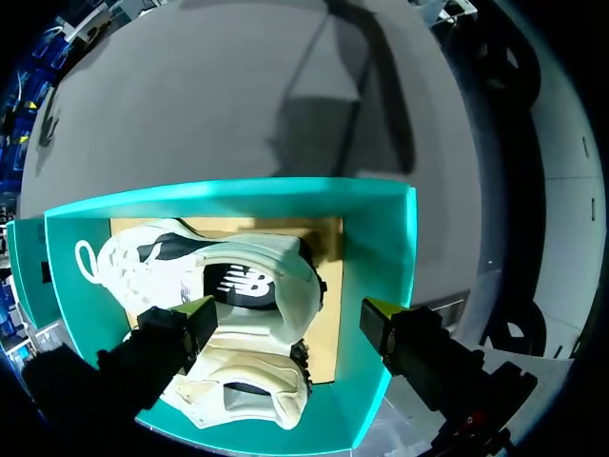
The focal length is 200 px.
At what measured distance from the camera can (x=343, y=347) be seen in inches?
8.61

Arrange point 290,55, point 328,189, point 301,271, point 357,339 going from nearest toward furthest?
point 328,189, point 301,271, point 357,339, point 290,55

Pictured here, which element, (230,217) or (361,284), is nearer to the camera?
(361,284)

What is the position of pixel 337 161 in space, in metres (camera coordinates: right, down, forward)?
(0.051, -0.081, 0.238)

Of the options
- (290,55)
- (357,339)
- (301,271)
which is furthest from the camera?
(290,55)

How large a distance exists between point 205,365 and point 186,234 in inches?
6.03

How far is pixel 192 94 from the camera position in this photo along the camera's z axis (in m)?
0.22

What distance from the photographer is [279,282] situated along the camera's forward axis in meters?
0.13

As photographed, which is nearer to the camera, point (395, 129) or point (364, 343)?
point (364, 343)

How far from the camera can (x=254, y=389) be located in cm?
18.7

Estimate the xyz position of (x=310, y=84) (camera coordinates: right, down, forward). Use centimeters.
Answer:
(2.0, -19.8, 22.9)

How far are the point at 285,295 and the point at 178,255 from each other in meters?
0.09

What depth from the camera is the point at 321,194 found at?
0.348 feet

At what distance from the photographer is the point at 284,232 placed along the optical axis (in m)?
0.23

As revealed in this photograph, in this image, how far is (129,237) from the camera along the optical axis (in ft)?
0.56

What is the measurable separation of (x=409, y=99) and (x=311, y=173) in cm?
21.2

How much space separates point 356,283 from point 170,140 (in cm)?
30.1

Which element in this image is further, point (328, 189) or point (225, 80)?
point (225, 80)

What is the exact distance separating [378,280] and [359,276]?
0.144 feet

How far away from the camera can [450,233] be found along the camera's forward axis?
0.25 m

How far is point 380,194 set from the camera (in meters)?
0.10

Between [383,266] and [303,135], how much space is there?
0.18 meters

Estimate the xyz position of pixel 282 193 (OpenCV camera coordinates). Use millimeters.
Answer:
(-7, -16, 99)
